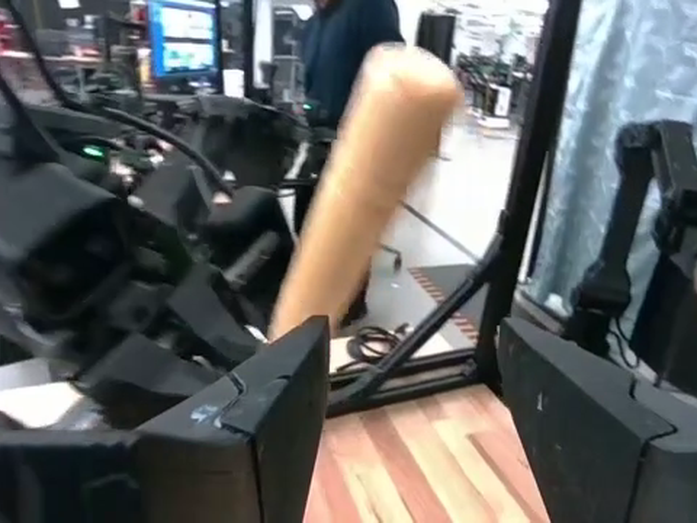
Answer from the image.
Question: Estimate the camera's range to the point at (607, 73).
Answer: 209 cm.

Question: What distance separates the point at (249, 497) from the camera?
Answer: 6 cm.

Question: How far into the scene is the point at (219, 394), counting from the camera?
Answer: 7 cm.

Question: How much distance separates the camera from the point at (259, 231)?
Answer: 26 cm.

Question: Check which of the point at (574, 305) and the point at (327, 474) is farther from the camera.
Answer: The point at (574, 305).

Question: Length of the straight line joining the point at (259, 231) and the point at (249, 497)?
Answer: 21 cm.

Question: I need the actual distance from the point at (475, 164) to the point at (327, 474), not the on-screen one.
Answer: 492 cm.

